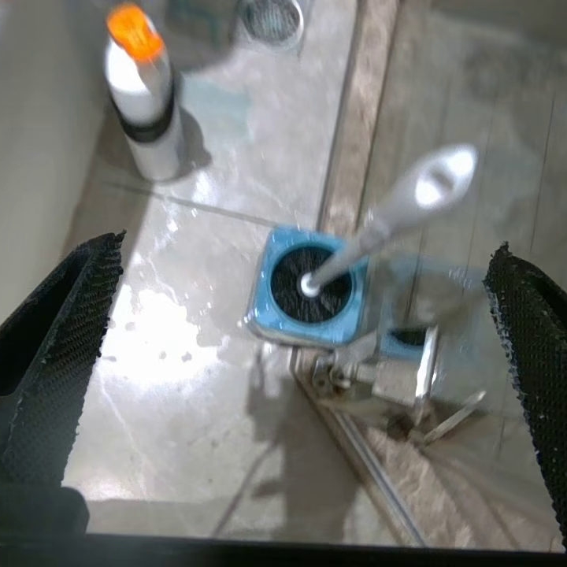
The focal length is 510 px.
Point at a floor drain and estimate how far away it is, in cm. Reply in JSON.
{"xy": [276, 26], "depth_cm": 70.8}
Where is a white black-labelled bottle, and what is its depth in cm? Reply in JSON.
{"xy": [139, 73], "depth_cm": 43.0}
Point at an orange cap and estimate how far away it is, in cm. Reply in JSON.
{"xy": [132, 32], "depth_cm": 40.2}
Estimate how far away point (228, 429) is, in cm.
64.0
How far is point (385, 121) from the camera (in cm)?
65.3
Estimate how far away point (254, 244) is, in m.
0.666
